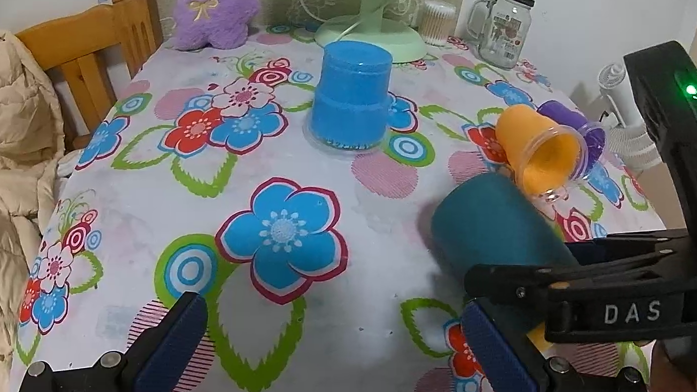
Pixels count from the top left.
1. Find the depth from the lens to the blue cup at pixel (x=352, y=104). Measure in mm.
About 221 mm.
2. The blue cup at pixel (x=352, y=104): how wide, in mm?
About 58 mm.
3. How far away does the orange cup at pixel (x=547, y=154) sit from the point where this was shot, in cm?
About 23.9 cm.
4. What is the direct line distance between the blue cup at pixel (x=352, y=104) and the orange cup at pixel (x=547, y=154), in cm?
About 19.3 cm.
